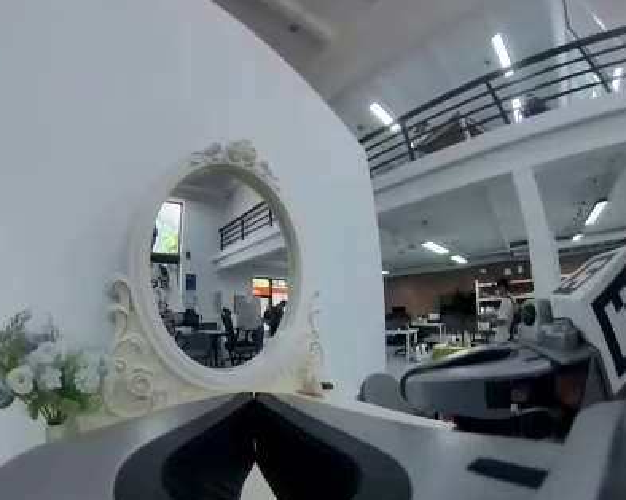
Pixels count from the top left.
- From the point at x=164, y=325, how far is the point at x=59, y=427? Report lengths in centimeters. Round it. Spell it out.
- thirty centimetres
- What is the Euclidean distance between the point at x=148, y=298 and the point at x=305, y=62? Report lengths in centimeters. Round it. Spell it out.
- five hundred sixty-seven centimetres
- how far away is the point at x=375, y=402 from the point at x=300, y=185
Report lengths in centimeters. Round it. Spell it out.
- ninety-three centimetres
